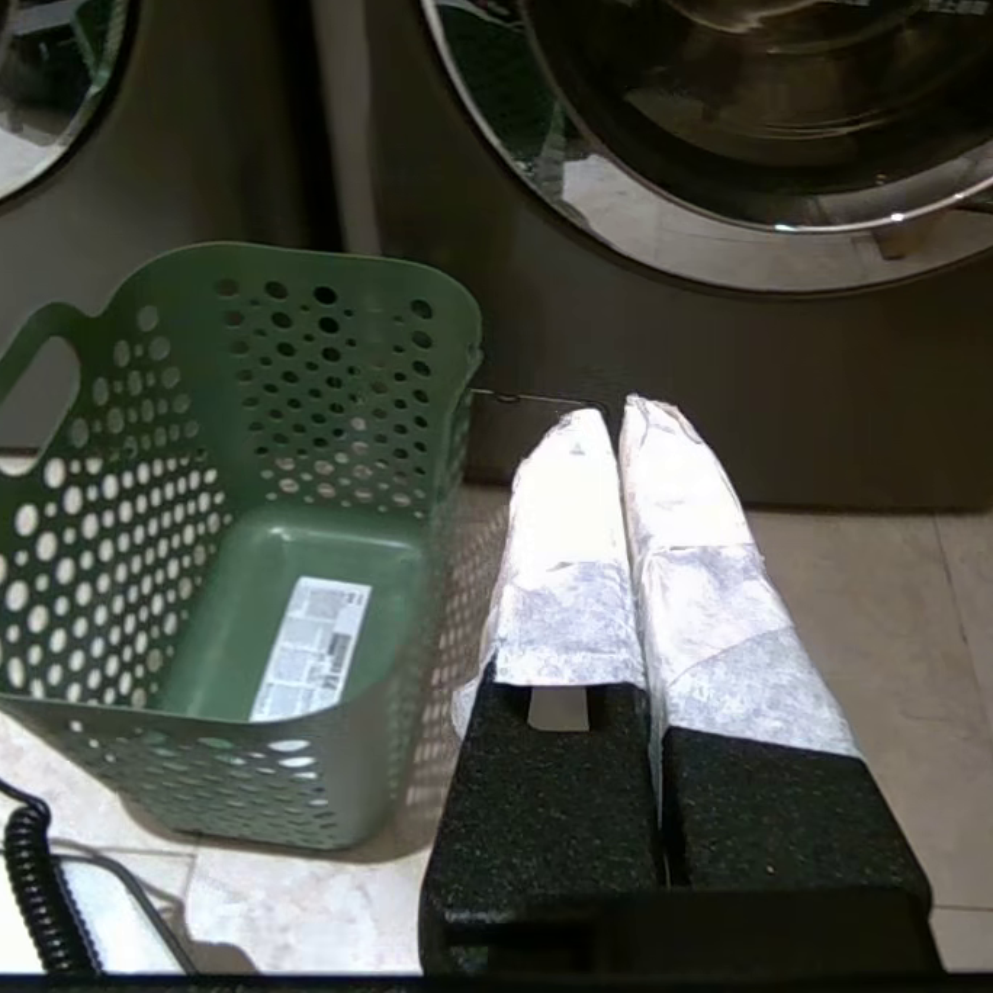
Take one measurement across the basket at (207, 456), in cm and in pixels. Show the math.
Physical size ≈ 42.2 cm
Endpoints: (152, 816), (240, 244)
Apparent size = √((240 − 152)² + (816 − 244)²) = 579 px
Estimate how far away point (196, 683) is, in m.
0.808
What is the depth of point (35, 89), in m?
0.660
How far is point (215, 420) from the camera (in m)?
0.832
